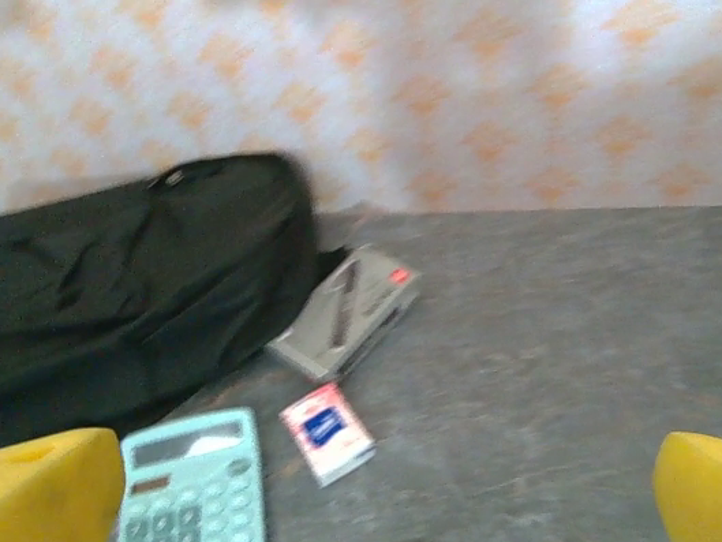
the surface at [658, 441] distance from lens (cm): 43.0
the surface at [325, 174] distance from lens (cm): 68.0
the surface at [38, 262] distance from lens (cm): 58.3
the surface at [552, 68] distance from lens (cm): 52.6
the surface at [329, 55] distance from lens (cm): 56.4
